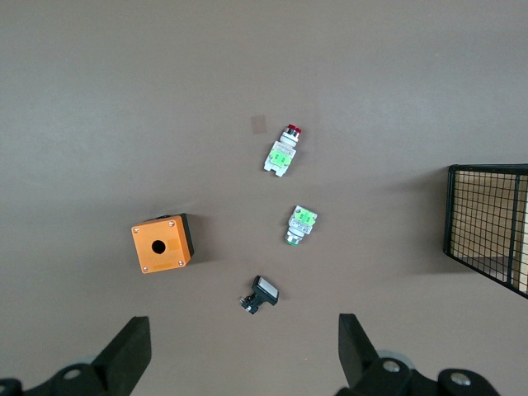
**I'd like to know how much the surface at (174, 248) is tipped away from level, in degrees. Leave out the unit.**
1

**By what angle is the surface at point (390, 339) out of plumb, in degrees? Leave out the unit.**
90

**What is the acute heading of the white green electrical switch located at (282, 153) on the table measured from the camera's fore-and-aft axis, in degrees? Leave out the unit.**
24

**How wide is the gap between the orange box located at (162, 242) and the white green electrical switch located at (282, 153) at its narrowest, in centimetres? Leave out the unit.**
15.2

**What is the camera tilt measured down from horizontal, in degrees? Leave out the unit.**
82

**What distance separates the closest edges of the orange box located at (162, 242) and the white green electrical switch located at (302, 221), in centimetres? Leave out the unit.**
15.4

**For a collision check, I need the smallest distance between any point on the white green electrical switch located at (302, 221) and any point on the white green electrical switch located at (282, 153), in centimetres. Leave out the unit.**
5.6

